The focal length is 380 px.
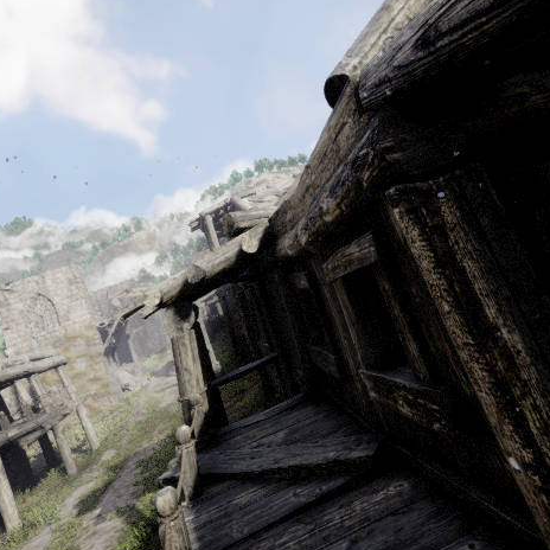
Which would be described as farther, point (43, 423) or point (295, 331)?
point (43, 423)

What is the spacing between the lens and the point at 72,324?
2818 cm

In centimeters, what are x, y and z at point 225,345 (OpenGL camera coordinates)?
(-504, -684, -3844)

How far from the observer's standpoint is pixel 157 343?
52.5 metres

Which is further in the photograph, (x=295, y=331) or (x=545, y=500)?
(x=295, y=331)

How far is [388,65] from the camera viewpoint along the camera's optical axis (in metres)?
2.06

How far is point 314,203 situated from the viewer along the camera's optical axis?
3859 mm

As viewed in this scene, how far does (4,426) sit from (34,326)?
16.1 m

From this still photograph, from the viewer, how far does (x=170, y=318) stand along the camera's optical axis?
660 centimetres

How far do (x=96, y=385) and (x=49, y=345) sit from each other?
4.62 m

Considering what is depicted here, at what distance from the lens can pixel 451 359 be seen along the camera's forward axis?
8.24 feet

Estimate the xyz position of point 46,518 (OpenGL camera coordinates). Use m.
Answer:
(-6.57, -6.90, -11.12)

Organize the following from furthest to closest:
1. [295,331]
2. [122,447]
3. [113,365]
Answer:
[113,365] > [122,447] > [295,331]

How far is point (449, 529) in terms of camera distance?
2.88 m

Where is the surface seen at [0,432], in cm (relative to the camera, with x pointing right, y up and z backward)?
(-1000, -564, -1369)

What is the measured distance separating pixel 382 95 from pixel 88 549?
35.6 feet

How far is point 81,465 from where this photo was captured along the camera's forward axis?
16839 mm

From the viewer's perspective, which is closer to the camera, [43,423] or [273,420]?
[273,420]

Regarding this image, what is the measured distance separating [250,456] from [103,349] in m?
26.8

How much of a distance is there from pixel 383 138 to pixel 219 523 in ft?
12.8

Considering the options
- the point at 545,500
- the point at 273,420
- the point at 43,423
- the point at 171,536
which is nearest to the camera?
the point at 545,500

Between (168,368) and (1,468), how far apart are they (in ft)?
78.9

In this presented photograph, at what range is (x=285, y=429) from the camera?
5710 mm
